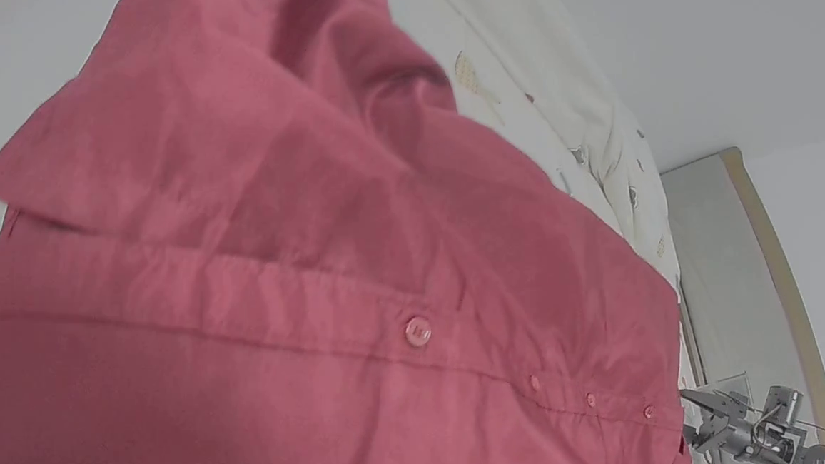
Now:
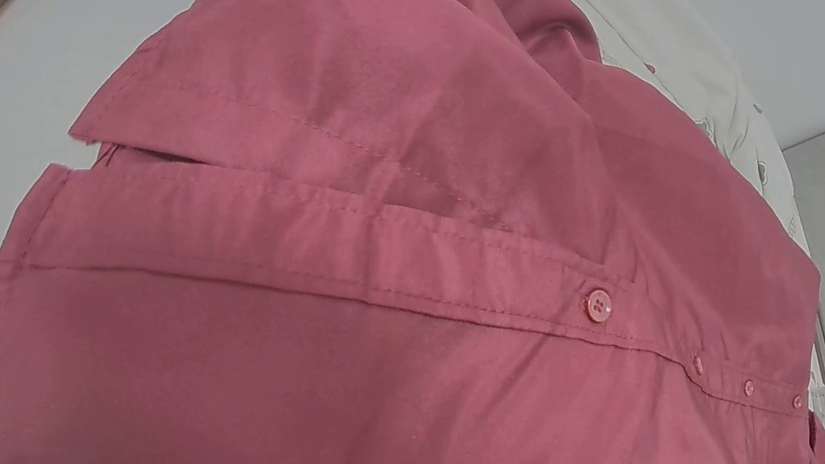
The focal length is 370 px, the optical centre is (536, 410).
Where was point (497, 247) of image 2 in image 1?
[316, 285]
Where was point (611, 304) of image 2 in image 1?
[430, 330]
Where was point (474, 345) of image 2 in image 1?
[296, 372]
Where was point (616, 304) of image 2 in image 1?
[436, 329]
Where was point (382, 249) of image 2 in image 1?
[214, 293]
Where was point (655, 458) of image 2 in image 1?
out of view
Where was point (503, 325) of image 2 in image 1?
[323, 353]
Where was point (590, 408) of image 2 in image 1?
[413, 423]
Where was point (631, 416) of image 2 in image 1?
[458, 428]
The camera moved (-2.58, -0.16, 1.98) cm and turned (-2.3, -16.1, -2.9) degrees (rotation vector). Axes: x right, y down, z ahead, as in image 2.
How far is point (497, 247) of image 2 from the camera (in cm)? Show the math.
Match in image 1: (316, 285)
Lens distortion: too large to triangulate
Depth: about 10.2 cm
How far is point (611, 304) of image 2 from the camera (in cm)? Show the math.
Match in image 1: (430, 330)
Lens distortion: small
Corrected for the turn = (430, 330) rotated by (2.3, 16.1, 2.9) degrees = (541, 315)
Shift in x = 541 - 611 = -70 px
Pixels from centre = 541 - 536 = 5 px
Depth = (focal length * move right - pixels from centre * move ahead) / shift = (370 * (-2.58) - 5 * 1.98) / (-70) = (-954.6 - 9.9) / (-70) = -964.5 / (-70) = 13.8 cm
